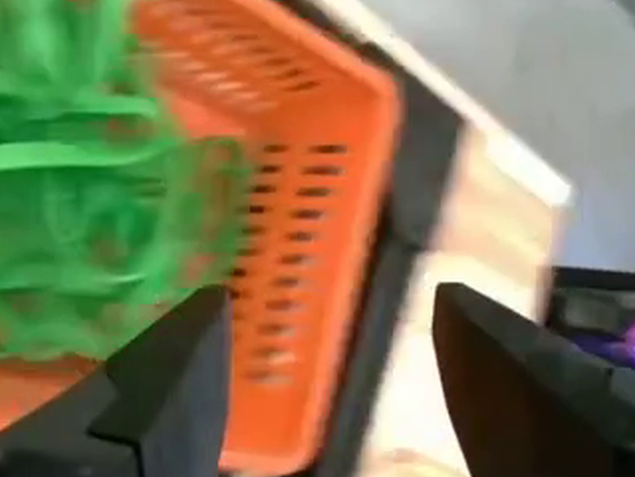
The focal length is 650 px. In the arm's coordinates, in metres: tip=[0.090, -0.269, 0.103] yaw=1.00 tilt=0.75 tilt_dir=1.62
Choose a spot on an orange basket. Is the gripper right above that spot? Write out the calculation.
Orange basket: at (296, 221)
Spot straight below the gripper: (154, 288)
Gap right in the picture ≈ 0.048 m
Gap up in the picture ≈ 0.018 m
Picture right, in the arm's axes = (cos(yaw), sin(yaw)) = (cos(1.00), sin(1.00)) = (0.540, 0.841)
Picture up, in the arm's axes = (-sin(yaw), cos(yaw)) = (-0.841, 0.540)
Move = gap right · picture right + gap up · picture up = 0.048 · (0.540, 0.841) + 0.018 · (-0.841, 0.540) = (0.011, 0.050) m
Goal = tip + move = (0.090, -0.269) + (0.011, 0.050) = (0.101, -0.219) m
Length of the move = √(0.011² + 0.050²) = 0.051 m
Lined up (within 0.02 m)? 0.051 ≥ 0.02, so no
